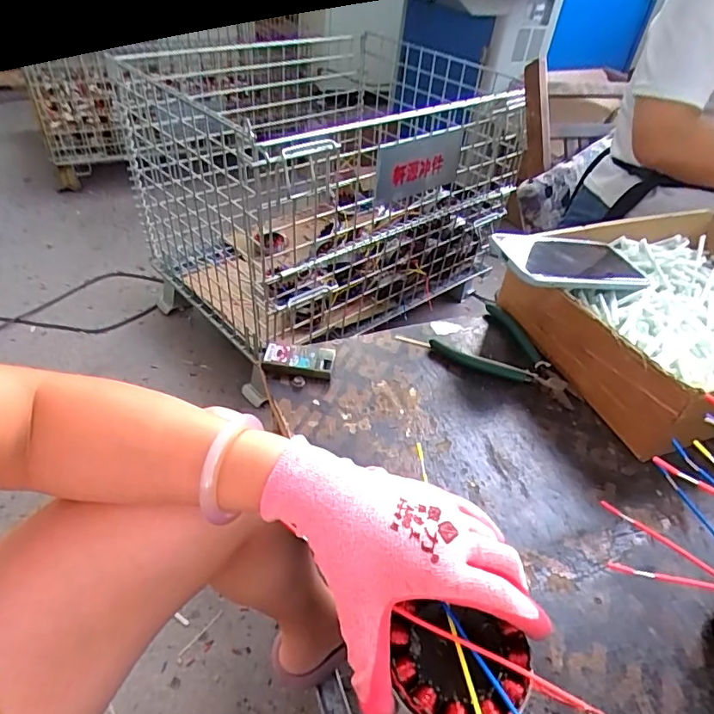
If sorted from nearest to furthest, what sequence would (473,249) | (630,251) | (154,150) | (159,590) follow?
(159,590)
(630,251)
(154,150)
(473,249)

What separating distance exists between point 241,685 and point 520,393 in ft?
2.127

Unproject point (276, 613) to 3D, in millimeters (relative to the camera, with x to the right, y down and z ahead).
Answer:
(-82, 261, 527)

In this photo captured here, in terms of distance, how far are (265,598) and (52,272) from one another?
1462mm

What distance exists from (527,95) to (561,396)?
2.807ft

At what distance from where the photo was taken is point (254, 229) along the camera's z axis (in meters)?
1.019

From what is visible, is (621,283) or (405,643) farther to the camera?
(621,283)

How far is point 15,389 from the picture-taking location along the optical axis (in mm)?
319

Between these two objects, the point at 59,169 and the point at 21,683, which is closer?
the point at 21,683

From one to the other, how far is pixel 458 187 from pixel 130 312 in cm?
94.6

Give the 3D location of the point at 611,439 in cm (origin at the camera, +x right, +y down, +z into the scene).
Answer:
(23.4, 7.5, 47.6)

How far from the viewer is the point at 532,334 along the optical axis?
0.543m

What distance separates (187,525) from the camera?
34.0cm

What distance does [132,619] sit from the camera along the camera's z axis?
355mm

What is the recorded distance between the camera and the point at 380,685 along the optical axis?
0.922 feet

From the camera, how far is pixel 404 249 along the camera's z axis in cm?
126.4

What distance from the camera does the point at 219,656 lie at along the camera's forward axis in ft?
2.704

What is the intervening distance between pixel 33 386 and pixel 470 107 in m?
1.092

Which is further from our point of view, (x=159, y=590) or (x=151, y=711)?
(x=151, y=711)

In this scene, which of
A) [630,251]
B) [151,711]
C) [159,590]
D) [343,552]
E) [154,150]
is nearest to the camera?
[343,552]

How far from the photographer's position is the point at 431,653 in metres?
0.327

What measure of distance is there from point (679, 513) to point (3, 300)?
1.659 meters

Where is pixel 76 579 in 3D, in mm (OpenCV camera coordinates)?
(-182, 145, 337)
